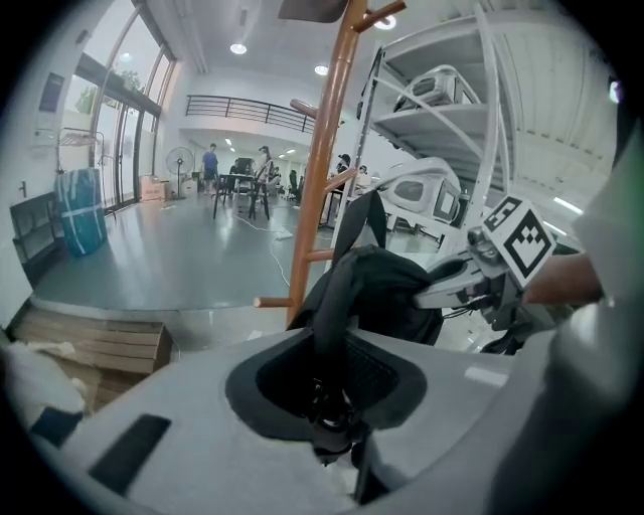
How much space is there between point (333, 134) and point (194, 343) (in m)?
1.08

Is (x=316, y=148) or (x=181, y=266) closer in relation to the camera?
(x=316, y=148)

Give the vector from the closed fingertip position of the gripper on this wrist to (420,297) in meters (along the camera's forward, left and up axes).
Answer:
(0.057, -0.114, 0.000)

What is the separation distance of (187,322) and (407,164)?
139.9 centimetres

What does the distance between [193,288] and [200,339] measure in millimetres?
410

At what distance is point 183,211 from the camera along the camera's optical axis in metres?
2.26

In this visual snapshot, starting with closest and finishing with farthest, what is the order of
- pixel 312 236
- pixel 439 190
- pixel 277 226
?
1. pixel 312 236
2. pixel 439 190
3. pixel 277 226

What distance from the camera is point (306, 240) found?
0.752 ft

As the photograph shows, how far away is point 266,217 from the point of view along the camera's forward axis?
106.76 inches

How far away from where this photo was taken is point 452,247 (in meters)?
0.35

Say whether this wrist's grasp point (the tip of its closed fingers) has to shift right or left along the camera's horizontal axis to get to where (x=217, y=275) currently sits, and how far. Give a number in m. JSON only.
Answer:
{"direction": "left", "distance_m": 0.844}

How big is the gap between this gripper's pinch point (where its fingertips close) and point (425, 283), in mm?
137

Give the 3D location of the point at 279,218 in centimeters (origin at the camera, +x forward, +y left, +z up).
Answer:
(279.7, 82.0, 68.7)

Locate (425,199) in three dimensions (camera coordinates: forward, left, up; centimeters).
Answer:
(47.5, -37.5, 20.1)

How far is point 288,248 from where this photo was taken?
1727 millimetres

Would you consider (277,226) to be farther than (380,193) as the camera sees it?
Yes

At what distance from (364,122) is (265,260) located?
132.3cm

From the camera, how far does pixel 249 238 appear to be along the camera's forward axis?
177.1cm

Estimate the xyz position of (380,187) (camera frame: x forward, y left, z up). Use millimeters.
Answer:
(674, -283, 325)

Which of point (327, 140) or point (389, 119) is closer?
point (327, 140)

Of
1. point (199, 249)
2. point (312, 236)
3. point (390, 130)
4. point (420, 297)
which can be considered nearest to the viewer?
point (420, 297)

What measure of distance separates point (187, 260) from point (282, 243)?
3.392 feet

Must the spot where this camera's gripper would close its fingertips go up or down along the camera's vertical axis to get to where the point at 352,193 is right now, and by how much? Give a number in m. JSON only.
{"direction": "up", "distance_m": 0.371}

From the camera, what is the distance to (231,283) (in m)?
1.03

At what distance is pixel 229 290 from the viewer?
96.7 centimetres

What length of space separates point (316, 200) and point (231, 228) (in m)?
2.18

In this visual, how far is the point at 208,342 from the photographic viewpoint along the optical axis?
0.66 metres
